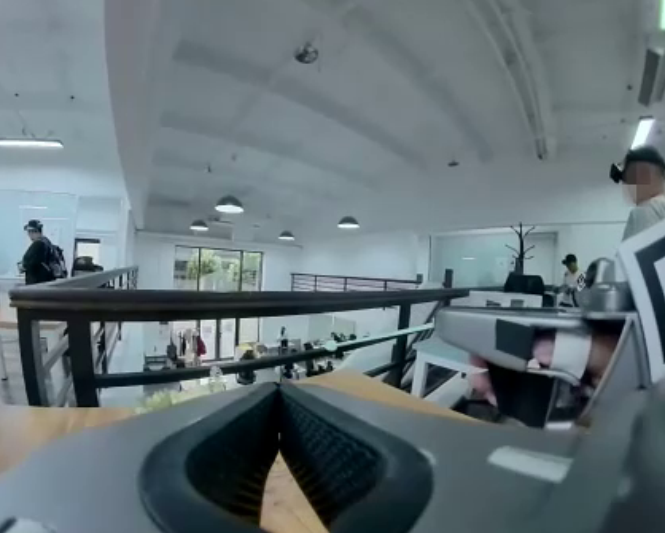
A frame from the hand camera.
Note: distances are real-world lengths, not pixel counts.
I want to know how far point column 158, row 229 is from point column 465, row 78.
23.9 feet

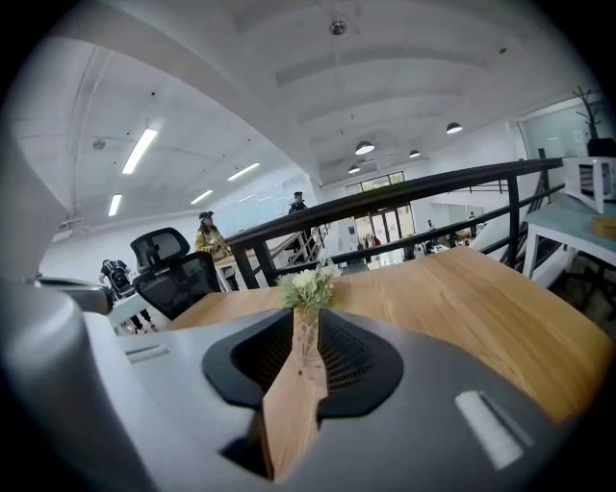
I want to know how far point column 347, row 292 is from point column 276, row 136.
7.9 feet

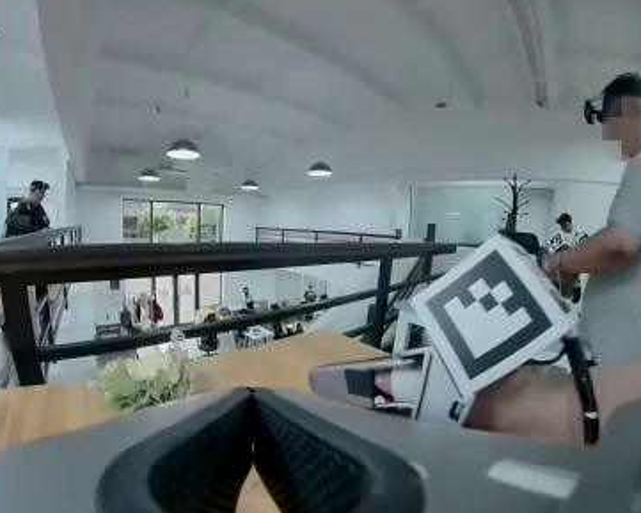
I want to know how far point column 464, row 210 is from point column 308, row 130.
13.3 feet

